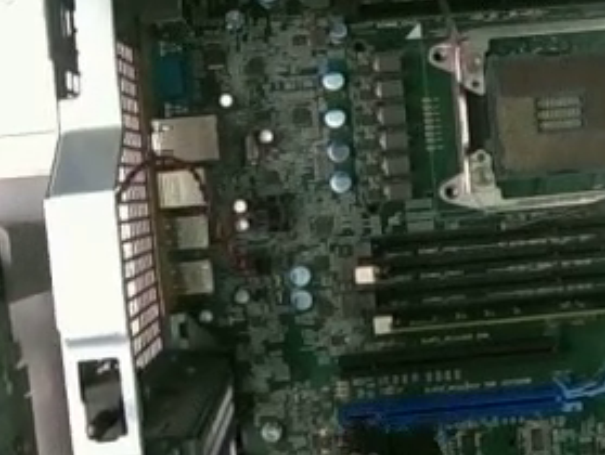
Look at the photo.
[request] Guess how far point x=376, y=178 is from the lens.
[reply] 351 mm.
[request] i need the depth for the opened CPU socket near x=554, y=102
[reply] 346 mm.
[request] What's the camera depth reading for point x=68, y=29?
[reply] 218 mm.
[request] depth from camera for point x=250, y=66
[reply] 350 mm.
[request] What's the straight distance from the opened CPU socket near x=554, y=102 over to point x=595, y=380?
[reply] 116 mm.
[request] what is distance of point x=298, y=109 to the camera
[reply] 350 mm.
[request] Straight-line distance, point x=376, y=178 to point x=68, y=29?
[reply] 163 mm.
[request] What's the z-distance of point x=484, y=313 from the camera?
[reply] 348 mm.
